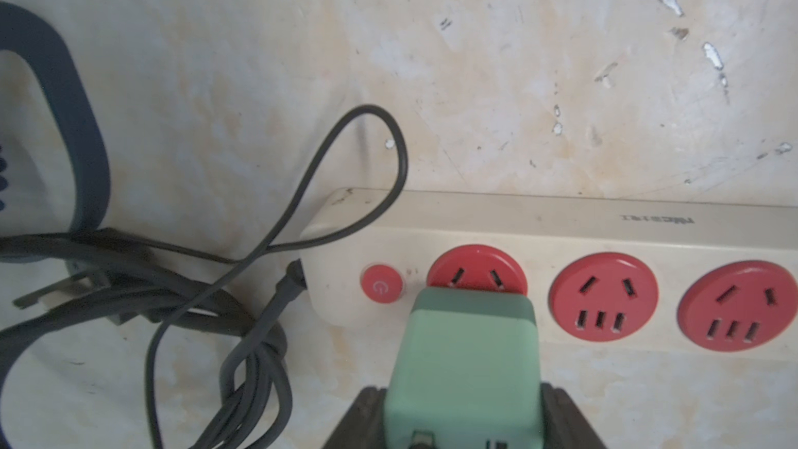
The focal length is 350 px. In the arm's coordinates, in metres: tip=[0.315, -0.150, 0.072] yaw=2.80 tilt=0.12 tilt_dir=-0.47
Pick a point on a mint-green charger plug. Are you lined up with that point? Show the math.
Mint-green charger plug: at (467, 356)
Where the gripper would land: (451, 395)
Gap right in the image ≈ 0.004 m
Gap up in the image ≈ 0.012 m
Image right, in the arm's axes = (cos(yaw), sin(yaw)) = (cos(2.80), sin(2.80)) = (-0.942, 0.335)
Image up, in the arm's axes = (-sin(yaw), cos(yaw)) = (-0.335, -0.942)
Move = gap right * image right + gap up * image up = 0.004 * (-0.942, 0.335) + 0.012 * (-0.335, -0.942) = (-0.008, -0.010) m
Goal = tip + move = (0.315, -0.150) + (-0.008, -0.010) = (0.307, -0.160) m
Distance to move = sqrt((-0.008)^2 + (-0.010)^2) = 0.013 m
Lined up (within 0.02 m)? 0.013 < 0.02, so yes
